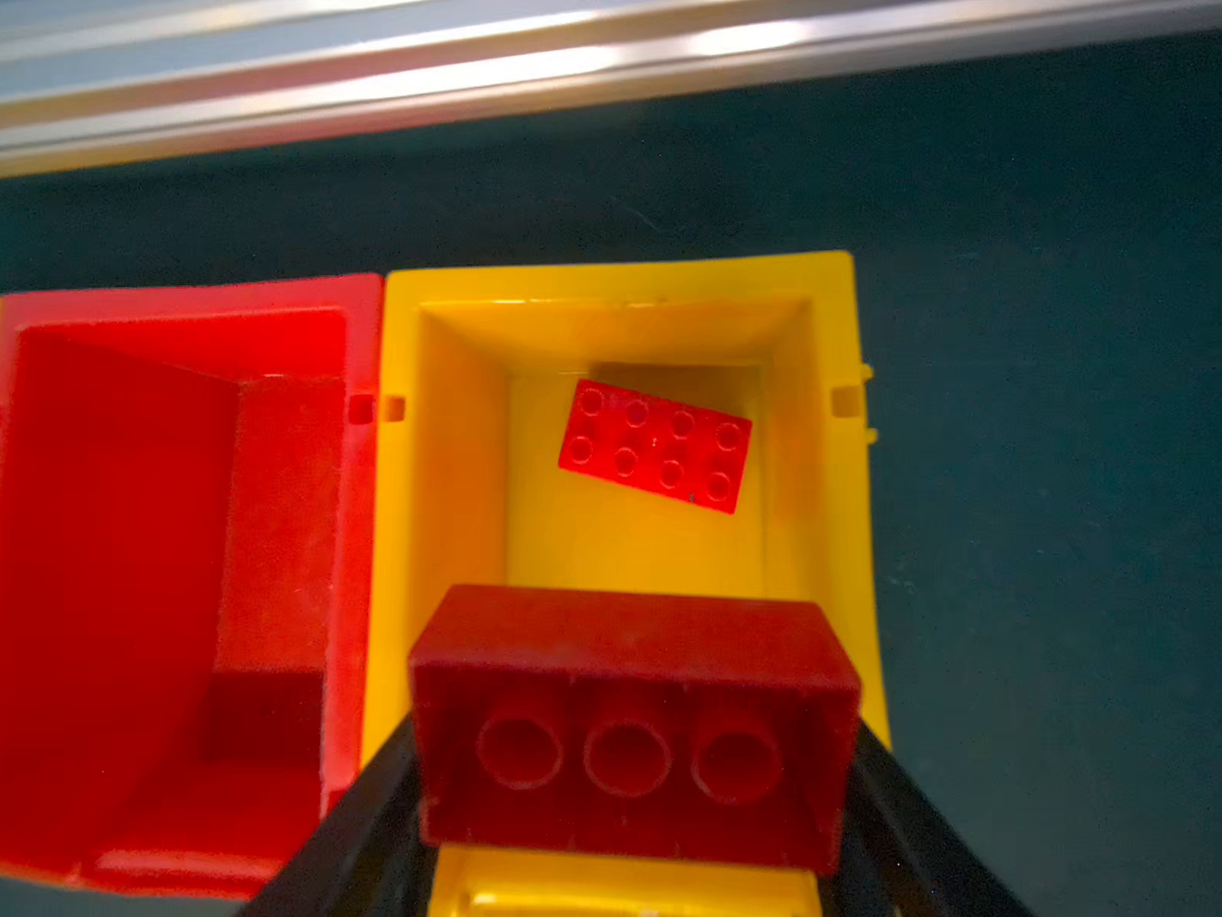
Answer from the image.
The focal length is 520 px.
the red bin depth value ... 0.161m.
Euclidean the red brick seen at column 630, row 659–the red bin seen at column 105, row 556 ... 0.186m.
the red brick length estimate ... 0.058m.
